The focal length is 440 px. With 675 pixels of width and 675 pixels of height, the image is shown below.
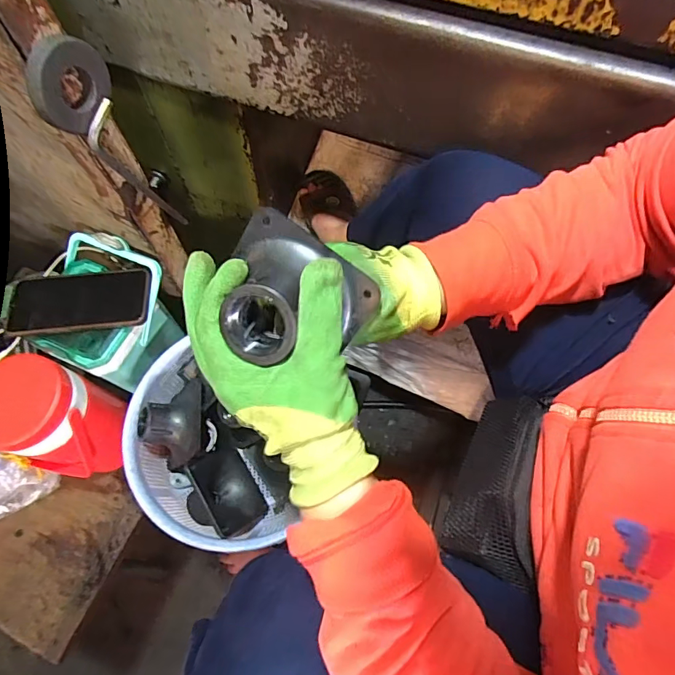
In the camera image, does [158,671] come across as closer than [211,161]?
No

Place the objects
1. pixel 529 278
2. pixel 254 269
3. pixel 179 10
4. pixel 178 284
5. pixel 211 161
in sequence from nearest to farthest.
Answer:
pixel 254 269, pixel 529 278, pixel 179 10, pixel 178 284, pixel 211 161

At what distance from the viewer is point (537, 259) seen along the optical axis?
0.319 m

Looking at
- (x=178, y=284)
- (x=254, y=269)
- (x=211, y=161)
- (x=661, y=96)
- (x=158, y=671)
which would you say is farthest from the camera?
(x=158, y=671)

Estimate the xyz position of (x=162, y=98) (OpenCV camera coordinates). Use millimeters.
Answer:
(-257, -351, 646)

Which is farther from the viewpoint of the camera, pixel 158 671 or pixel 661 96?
pixel 158 671

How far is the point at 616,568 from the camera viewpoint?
0.617 ft

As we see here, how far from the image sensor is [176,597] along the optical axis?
951mm

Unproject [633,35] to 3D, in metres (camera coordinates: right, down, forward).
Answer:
(0.238, -0.243, 0.354)

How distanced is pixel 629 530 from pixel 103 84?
47.5 centimetres

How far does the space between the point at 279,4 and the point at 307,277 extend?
37.0cm

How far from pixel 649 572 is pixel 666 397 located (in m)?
0.082

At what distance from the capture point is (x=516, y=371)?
1.446 ft

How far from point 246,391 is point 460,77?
14.85 inches

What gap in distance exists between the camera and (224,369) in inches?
9.73

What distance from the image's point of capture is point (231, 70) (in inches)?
20.75

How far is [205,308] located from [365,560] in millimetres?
165

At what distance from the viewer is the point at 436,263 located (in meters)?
0.313

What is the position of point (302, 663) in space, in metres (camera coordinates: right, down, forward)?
(-0.024, 0.221, 0.299)

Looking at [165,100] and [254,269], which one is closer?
[254,269]

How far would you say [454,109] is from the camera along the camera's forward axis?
452 millimetres

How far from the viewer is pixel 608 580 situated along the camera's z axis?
0.619 feet
